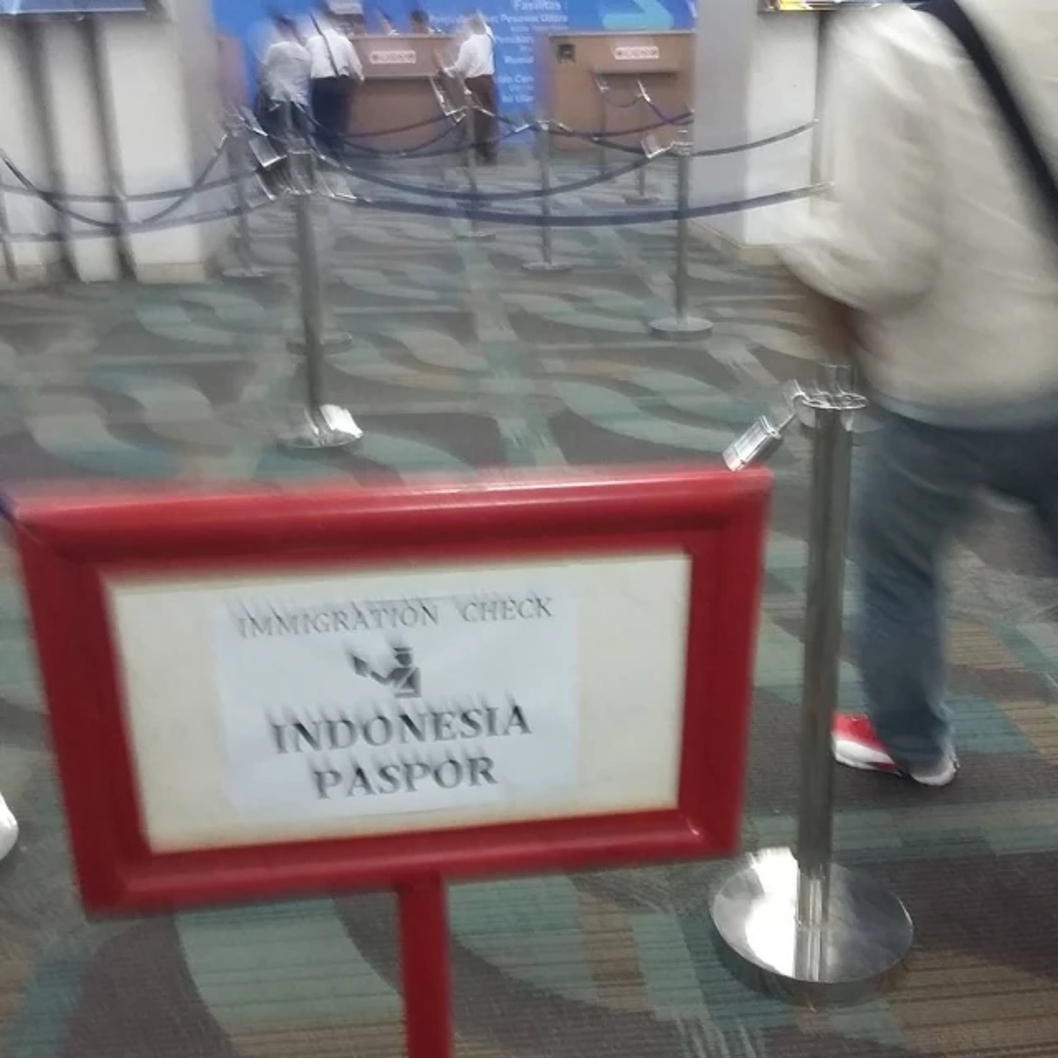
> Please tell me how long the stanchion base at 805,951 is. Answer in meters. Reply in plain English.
Looks like 0.29m.
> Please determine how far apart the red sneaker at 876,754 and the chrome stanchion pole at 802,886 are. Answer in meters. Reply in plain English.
It's about 0.47m.
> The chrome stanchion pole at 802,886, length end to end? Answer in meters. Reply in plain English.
0.91m, roughly.
